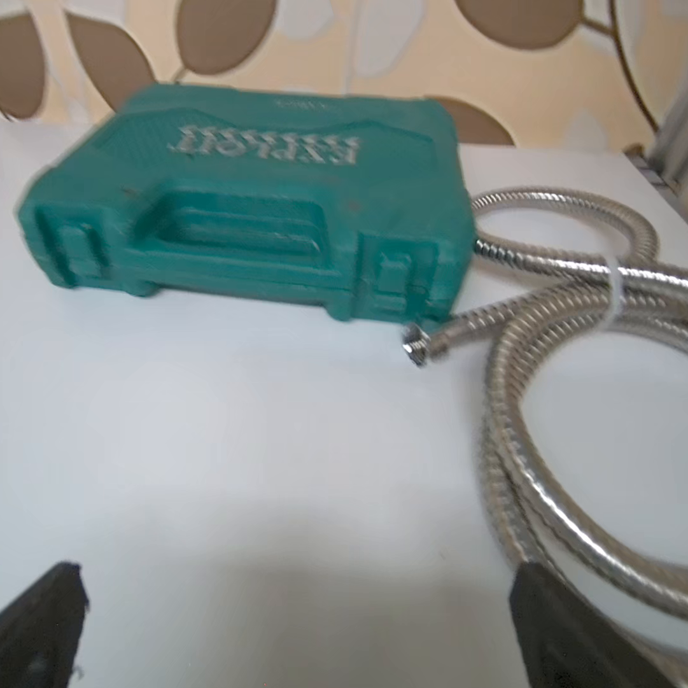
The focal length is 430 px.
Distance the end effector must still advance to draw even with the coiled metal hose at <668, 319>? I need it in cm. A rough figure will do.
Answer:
15 cm.
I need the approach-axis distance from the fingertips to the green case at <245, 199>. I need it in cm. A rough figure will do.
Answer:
19 cm.
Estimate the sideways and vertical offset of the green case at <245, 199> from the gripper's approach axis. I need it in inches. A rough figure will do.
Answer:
1 in to the left, then 2 in up.
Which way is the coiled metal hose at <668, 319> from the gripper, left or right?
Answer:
Right.
